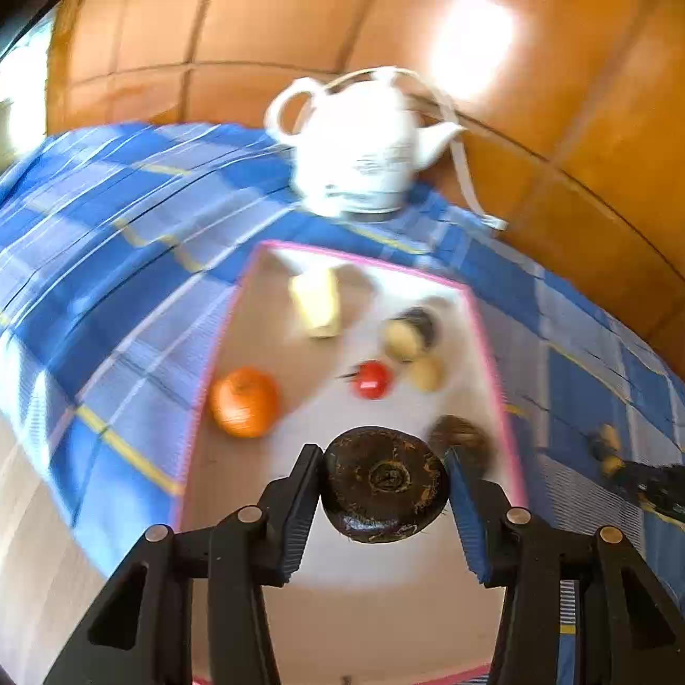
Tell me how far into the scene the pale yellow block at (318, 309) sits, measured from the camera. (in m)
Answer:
around 0.219 m
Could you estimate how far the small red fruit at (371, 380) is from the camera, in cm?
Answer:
around 20.4 cm
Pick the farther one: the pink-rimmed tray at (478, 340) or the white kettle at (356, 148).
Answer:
the white kettle
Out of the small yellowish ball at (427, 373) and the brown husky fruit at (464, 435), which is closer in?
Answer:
the brown husky fruit
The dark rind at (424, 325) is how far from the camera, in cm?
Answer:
around 23.0 cm
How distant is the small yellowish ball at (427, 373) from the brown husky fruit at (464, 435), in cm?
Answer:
around 5.2 cm
